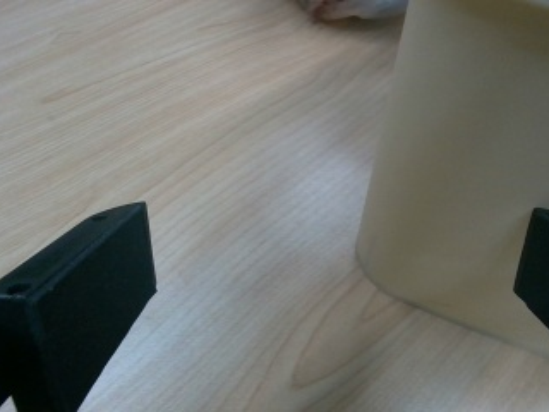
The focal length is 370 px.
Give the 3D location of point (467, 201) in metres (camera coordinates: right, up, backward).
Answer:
(0.056, 0.001, -0.105)

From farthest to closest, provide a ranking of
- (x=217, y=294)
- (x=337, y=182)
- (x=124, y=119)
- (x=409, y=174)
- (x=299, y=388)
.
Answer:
(x=124, y=119), (x=337, y=182), (x=217, y=294), (x=299, y=388), (x=409, y=174)

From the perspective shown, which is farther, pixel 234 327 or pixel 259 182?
pixel 259 182

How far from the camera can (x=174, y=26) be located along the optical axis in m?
0.278

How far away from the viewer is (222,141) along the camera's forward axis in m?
0.215

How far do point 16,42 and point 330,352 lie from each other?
29.7cm

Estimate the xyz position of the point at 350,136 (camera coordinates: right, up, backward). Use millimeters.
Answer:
(45, 40, -214)

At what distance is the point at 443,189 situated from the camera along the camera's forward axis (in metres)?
0.108

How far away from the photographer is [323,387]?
144 millimetres

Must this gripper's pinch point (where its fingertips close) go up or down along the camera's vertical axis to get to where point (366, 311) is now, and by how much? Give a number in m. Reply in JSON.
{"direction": "down", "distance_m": 0.039}

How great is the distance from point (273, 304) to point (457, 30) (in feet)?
0.407

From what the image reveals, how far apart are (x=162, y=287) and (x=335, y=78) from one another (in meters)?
0.166

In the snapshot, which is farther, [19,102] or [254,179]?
[19,102]

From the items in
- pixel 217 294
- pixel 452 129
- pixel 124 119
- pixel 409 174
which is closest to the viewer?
pixel 452 129

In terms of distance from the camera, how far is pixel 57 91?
9.56 inches

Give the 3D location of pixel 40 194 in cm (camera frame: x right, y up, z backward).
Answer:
(-12.1, 0.6, -20.0)

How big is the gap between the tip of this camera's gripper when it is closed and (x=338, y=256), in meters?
0.066

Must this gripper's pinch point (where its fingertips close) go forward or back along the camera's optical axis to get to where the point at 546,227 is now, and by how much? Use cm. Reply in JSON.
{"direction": "back", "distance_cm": 3.5}

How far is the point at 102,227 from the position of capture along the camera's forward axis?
0.073 meters

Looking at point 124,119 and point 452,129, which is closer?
point 452,129

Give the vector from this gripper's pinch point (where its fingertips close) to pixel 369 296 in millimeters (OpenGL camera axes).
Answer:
(24, -34, -51)

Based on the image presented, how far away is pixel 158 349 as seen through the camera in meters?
0.155

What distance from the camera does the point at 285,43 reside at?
0.860 feet

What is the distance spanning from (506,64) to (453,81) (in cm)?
1.2

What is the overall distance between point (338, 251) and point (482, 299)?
0.212 ft

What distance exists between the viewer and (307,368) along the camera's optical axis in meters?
0.149

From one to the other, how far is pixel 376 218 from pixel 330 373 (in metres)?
0.064
